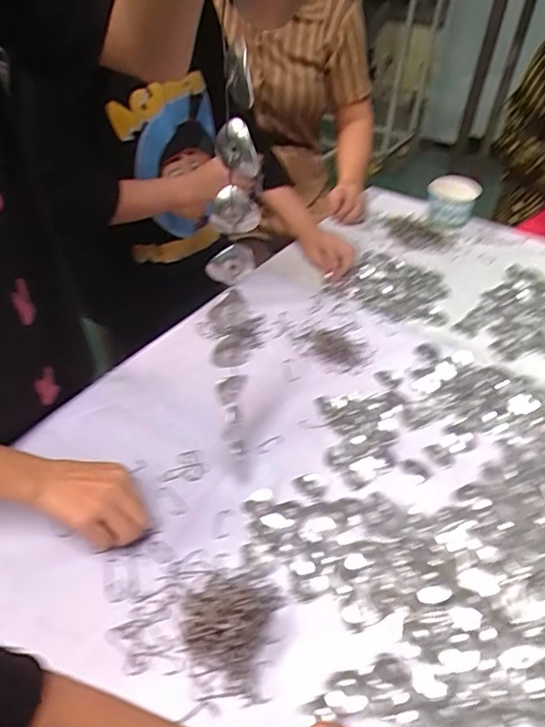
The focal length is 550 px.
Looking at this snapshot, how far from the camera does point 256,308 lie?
88.4 centimetres

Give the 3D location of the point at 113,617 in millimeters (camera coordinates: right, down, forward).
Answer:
(-145, 231, 501)

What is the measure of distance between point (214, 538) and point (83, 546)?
12.9cm

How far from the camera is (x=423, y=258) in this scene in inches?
43.05

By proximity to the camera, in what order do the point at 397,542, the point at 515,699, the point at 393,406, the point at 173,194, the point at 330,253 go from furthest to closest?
the point at 330,253, the point at 173,194, the point at 393,406, the point at 397,542, the point at 515,699

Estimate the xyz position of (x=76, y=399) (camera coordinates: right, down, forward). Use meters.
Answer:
(-0.249, 0.046, 0.700)

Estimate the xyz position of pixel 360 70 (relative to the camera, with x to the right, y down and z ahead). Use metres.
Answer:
(0.217, -0.726, 1.364)

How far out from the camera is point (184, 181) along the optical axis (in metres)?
0.85

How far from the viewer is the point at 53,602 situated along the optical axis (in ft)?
1.68

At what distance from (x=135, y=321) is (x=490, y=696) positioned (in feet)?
2.82

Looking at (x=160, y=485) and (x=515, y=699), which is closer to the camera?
(x=515, y=699)

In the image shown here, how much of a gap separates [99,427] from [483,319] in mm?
636

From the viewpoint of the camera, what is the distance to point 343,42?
133.8 cm

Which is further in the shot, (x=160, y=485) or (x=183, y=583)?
(x=160, y=485)

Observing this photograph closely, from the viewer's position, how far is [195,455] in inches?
25.33

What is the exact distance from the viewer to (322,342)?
83.1cm

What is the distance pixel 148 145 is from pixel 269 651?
77.0cm

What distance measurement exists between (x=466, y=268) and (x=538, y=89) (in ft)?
1.93

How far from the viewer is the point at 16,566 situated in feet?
1.73

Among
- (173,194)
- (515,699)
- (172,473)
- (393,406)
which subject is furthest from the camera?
(173,194)

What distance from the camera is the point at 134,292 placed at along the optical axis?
1.03m

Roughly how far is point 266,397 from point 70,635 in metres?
0.36

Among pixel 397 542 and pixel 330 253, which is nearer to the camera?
pixel 397 542
